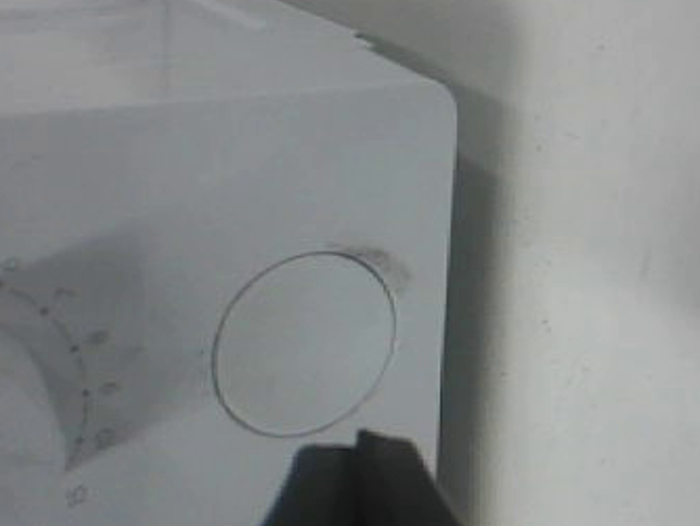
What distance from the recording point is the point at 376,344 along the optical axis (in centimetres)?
19.6

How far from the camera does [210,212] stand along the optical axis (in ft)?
0.57

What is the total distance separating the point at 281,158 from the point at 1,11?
100mm

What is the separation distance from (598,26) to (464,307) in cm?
7.4

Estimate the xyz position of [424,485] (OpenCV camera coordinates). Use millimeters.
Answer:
(7, 22, 103)

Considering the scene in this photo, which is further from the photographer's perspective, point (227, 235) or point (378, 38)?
point (378, 38)

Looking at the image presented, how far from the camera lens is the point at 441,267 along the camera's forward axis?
19.7 cm

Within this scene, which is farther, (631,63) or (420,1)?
(420,1)

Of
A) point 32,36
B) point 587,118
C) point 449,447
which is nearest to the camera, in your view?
point 587,118

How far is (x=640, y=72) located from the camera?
6.54 inches

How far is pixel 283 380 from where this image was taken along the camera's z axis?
0.19 m

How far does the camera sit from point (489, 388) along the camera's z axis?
0.22 metres

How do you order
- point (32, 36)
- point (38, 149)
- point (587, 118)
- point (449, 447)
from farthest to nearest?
point (449, 447)
point (32, 36)
point (587, 118)
point (38, 149)

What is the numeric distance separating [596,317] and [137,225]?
0.08 meters

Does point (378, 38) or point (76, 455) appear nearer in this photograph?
point (76, 455)

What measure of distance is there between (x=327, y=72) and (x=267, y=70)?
0.01 m

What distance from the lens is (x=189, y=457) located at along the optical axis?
0.19 metres

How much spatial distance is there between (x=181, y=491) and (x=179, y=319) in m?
0.03

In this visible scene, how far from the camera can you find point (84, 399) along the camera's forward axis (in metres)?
0.17

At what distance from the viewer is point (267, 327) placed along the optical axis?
0.605ft

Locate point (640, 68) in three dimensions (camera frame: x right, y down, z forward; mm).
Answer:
(46, -31, 166)

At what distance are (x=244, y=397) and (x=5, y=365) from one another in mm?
48

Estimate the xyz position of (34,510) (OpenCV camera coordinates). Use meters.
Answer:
(-0.048, 0.037, 0.159)
